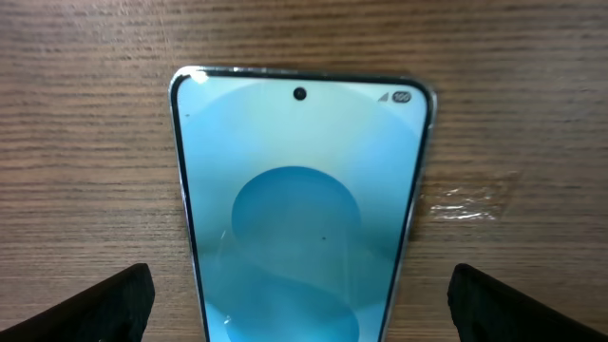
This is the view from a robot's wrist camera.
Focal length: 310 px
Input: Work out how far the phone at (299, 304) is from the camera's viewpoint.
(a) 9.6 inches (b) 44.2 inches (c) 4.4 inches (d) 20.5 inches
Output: c
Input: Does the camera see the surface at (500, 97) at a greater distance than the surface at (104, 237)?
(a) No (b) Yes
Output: a
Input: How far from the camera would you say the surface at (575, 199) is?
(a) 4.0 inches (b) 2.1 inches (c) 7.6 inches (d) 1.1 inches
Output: a
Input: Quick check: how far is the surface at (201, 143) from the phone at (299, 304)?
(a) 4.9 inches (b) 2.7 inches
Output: b
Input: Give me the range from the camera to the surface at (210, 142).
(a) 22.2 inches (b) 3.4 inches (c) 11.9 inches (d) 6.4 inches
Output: b
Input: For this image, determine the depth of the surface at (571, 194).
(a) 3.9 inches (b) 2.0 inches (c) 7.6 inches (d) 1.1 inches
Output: a
